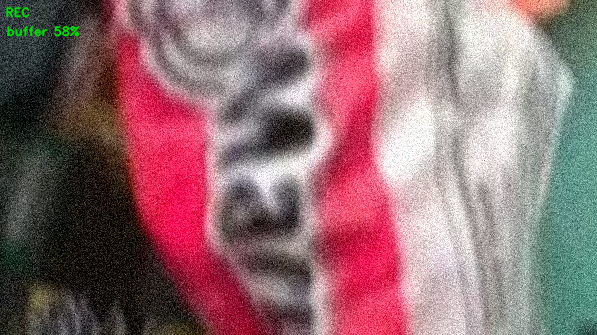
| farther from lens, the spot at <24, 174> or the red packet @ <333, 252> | spot at <24, 174> |
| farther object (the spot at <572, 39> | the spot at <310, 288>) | spot at <572, 39> |
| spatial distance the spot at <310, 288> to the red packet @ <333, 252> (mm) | 4 |
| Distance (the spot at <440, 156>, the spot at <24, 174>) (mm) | 96 |
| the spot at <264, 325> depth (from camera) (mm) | 72 |
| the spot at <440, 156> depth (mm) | 71 |
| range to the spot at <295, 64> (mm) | 72 |
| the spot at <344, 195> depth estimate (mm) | 68 |
